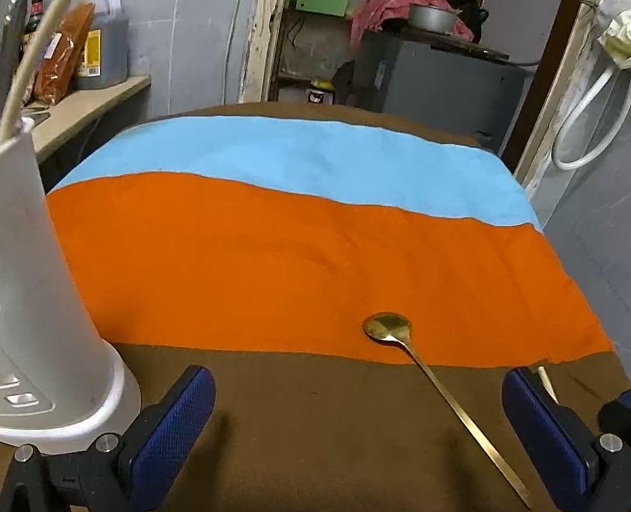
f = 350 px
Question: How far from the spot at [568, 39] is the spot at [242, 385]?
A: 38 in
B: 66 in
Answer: A: 38 in

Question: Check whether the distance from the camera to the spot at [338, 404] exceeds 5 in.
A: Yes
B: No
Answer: A: Yes

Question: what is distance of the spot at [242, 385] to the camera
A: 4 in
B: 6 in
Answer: B: 6 in

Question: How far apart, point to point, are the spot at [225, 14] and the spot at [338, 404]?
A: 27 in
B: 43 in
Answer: A: 27 in

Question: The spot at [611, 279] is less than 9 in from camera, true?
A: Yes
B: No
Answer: B: No

